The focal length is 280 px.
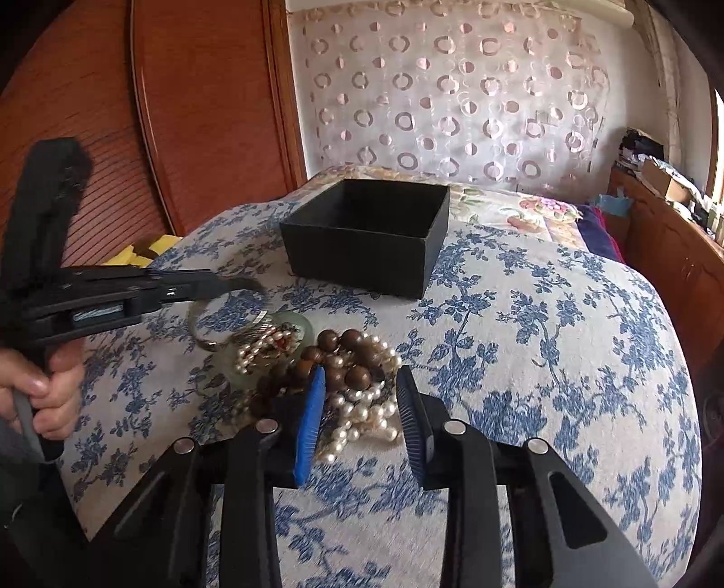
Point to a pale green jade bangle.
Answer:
[307,327]

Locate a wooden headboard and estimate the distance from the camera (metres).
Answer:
(199, 113), 0.714 metres

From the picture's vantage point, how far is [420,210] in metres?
0.287

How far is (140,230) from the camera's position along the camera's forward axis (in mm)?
688

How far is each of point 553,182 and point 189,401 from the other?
7.339ft

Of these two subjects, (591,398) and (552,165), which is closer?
(591,398)

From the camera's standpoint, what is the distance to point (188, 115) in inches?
26.57

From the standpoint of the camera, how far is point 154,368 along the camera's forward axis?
18.9 cm

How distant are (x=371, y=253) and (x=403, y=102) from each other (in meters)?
2.016

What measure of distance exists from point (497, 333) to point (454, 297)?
0.049 metres

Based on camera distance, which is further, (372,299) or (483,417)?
(372,299)

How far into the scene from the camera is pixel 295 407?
88 mm

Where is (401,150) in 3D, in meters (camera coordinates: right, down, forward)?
(0.311, -1.177, 1.875)

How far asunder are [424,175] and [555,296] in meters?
2.016

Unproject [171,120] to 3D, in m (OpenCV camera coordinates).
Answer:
(-0.638, -0.624, 0.617)

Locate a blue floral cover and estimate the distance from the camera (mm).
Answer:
(521, 353), 173 mm

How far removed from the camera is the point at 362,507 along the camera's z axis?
0.373ft

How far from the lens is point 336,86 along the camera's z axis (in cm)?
166.6

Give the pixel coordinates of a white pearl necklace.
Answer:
(362, 414)

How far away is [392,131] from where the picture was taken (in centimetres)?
179.7

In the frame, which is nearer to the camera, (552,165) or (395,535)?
(395,535)
